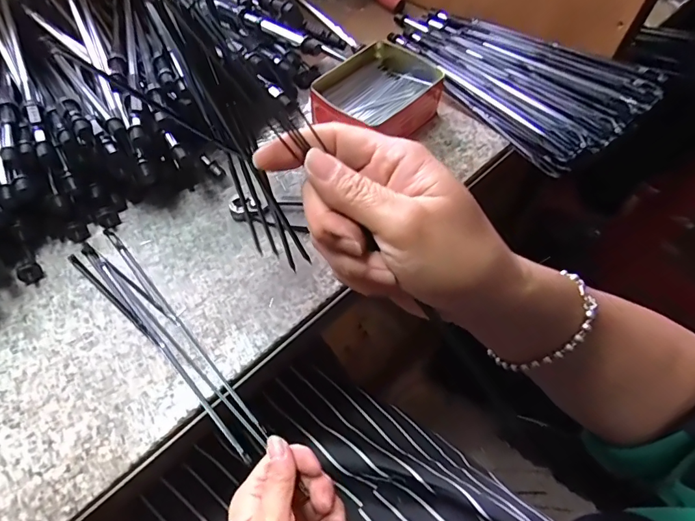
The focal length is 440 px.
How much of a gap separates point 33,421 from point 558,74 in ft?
2.032

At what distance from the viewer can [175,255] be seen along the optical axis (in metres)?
0.407

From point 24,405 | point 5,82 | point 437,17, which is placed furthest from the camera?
point 437,17

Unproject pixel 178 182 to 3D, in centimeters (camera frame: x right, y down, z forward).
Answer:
(-17.6, -8.1, 44.5)

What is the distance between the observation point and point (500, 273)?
0.664ft

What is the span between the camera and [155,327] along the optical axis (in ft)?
1.192

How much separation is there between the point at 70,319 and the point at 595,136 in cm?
52.6

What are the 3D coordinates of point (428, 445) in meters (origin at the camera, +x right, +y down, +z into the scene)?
(0.085, 0.199, 0.485)

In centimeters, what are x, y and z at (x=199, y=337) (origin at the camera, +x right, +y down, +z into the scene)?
(-12.5, 6.5, 36.3)

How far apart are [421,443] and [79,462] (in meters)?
0.329

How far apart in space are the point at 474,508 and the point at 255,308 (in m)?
0.263

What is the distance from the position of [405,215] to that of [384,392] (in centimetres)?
98.6

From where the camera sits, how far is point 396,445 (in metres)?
0.465

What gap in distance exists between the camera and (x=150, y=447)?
318 mm

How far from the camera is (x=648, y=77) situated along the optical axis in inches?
19.50

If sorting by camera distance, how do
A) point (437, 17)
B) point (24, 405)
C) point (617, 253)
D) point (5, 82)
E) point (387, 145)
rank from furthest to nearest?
1. point (617, 253)
2. point (437, 17)
3. point (5, 82)
4. point (24, 405)
5. point (387, 145)

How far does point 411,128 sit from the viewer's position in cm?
47.6

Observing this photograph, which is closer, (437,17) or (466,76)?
(466,76)

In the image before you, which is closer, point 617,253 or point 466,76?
point 466,76

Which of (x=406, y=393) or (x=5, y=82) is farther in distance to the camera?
(x=406, y=393)

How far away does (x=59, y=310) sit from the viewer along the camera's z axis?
374 mm

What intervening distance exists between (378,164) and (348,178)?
0.017m

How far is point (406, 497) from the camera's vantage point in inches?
17.12
